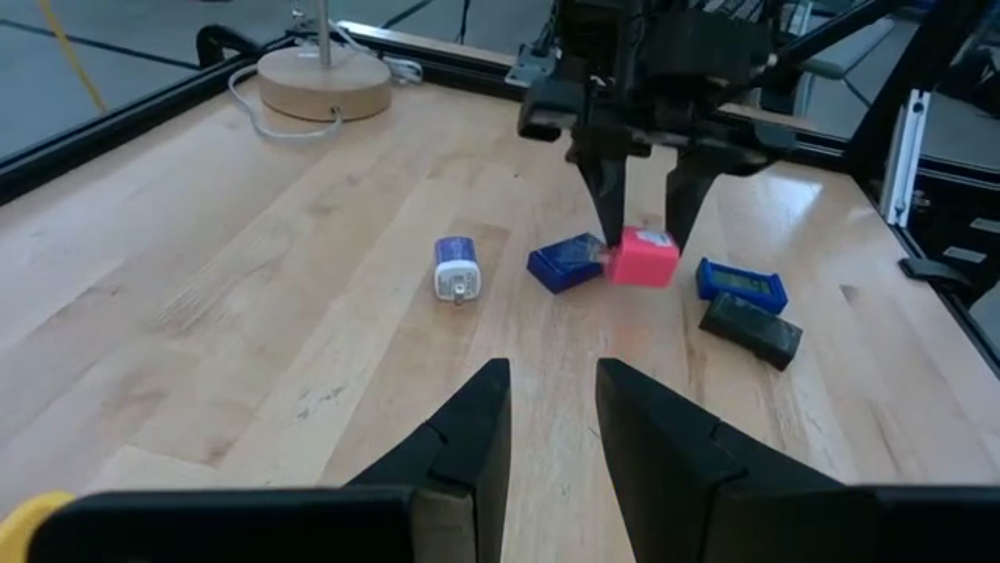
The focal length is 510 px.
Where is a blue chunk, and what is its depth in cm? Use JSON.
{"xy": [564, 266], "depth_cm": 36.4}
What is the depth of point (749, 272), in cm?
39.1
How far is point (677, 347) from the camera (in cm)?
34.2
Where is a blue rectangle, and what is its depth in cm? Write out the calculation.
Pixel: (758, 288)
Edge pixels: (697, 277), (786, 295)
Apparent span = sqrt((786 - 697)^2 + (295 - 277)^2) = 91 px
Actual span ≈ 6.6 cm
Depth = focal length * actual span / apparent span = 510 * 6.6 / 91 = 37.0 cm
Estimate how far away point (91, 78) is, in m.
2.438
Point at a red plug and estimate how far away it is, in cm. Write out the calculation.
Pixel: (644, 260)
Edge pixels: (611, 253), (677, 264)
Apparent span = sqrt((677 - 611)^2 + (264 - 253)^2) = 67 px
Actual span ≈ 4.4 cm
Depth = focal length * actual span / apparent span = 510 * 4.4 / 67 = 33.5 cm
